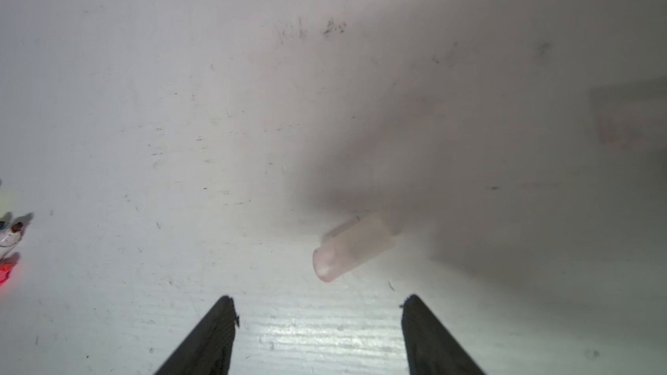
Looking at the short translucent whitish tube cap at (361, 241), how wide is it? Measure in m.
That'd be about 0.018 m.

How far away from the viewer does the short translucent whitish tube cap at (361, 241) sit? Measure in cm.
About 12.4 cm.

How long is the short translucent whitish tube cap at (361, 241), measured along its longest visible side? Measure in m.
It's 0.042 m long.

